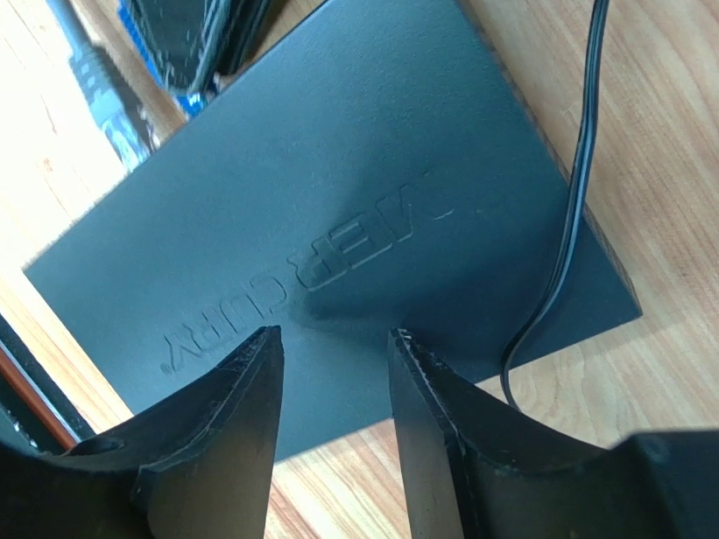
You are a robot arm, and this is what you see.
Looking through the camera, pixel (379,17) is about 125 mm away.
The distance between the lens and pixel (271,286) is 158 mm.
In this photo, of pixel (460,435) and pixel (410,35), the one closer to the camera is pixel (460,435).
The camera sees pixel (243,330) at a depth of 166 mm.
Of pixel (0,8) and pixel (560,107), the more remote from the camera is pixel (0,8).
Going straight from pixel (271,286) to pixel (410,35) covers 75 mm.
